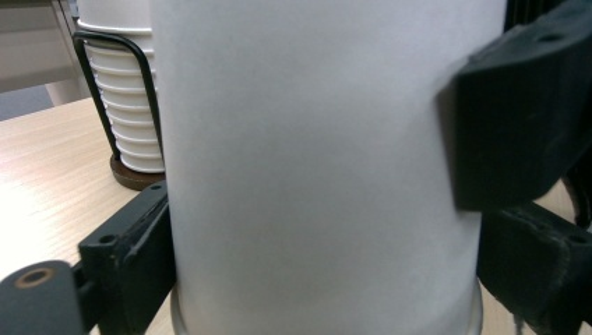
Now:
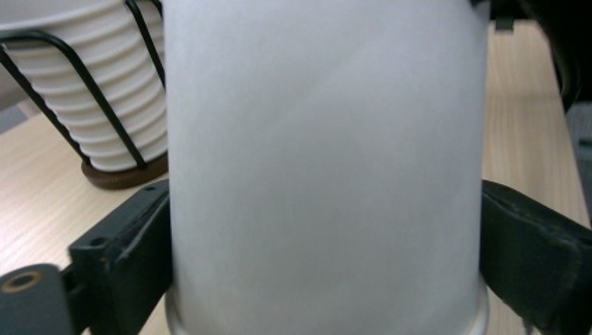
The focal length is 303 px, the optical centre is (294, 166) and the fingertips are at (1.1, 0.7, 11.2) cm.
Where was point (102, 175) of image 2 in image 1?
[129, 173]
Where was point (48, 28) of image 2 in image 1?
[130, 36]
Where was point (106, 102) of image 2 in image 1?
[158, 109]
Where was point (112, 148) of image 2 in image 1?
[147, 151]
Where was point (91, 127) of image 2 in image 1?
[135, 128]
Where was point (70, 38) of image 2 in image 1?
[147, 48]
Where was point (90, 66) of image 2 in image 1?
[155, 75]
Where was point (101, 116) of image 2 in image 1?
[149, 120]
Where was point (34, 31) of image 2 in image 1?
[117, 36]
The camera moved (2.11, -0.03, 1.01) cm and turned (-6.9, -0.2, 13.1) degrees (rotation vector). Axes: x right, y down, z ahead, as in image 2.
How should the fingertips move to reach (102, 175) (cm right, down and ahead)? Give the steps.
Match in image 1: (129, 173)
Lens distortion: small
With the camera's turn undone = (129, 173) rotated by (6.9, 0.2, -13.1) degrees = (133, 174)
Parallax in x = 133 - 102 = 31 px
Pixels from centre = 133 - 294 = -161 px
Depth = (focal length * move right - pixels from centre * move ahead) / parallax = (303 * 2.11 - (-161) * 1.01) / 31 = (639.33 - (-162.61)) / 31 = 801.94 / 31 = 25.9 cm
Right of the camera = (x - centre x) * depth / focal length = (102 - 294) * 25.9 / 303 = -16.4 cm
Down from the camera = (y - centre y) * depth / focal length = (175 - 166) * 25.9 / 303 = 0.8 cm
Offset = (right, down, depth) - fingertips = (-16.4, 0.8, 25.9) - (1.1, 0.7, 11.2) = (-17.5, 0.1, 14.7) cm
Between the fingers? no
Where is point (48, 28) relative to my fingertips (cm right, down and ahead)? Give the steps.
Match in image 1: (130, 36)
Lens distortion: small
With the camera's turn undone = (130, 36) rotated by (6.9, 0.2, -13.1) degrees = (92, 35)
Parallax in x = 92 - 48 = 44 px
Pixels from centre = 92 - 294 = -202 px
Depth = (focal length * move right - pixels from centre * move ahead) / parallax = (303 * 2.11 - (-202) * 1.01) / 44 = (639.33 - (-204.02)) / 44 = 843.35 / 44 = 19.2 cm
Right of the camera ≈ -15.8 cm
Down from the camera ≈ -8.9 cm
Offset = (right, down, depth) - fingertips = (-15.8, -8.9, 19.2) - (1.1, 0.7, 11.2) = (-16.9, -9.6, 8.0) cm
Between the fingers? no
